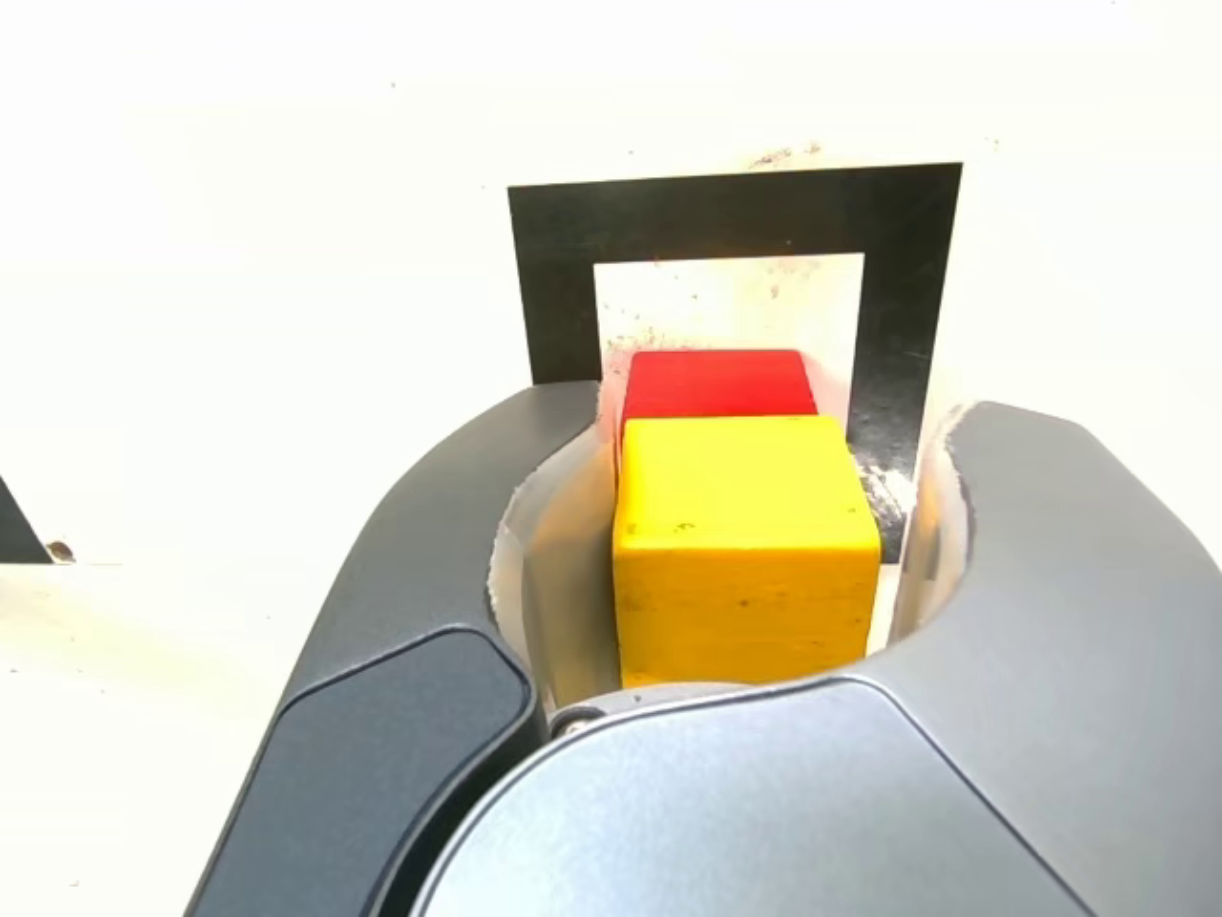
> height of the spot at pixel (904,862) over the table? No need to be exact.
6 inches.
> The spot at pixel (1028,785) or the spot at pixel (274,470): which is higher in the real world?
The spot at pixel (1028,785).
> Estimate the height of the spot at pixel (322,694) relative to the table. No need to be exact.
5 inches.
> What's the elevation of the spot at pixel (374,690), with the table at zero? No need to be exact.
5 inches.
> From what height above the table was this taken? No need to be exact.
7 inches.
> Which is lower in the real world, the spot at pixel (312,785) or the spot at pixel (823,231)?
The spot at pixel (823,231).
